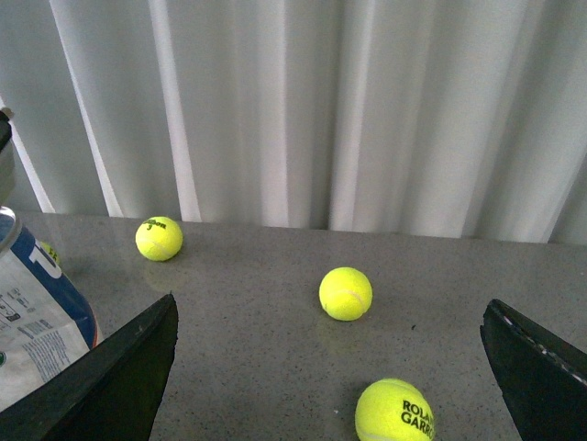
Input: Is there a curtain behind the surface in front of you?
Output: Yes, there is.
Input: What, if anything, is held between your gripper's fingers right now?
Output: Nothing is held between the gripper's fingers.
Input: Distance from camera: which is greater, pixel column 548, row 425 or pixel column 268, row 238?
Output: pixel column 268, row 238
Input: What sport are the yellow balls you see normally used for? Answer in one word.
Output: Tennis
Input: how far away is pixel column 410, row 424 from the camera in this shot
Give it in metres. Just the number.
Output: 0.289
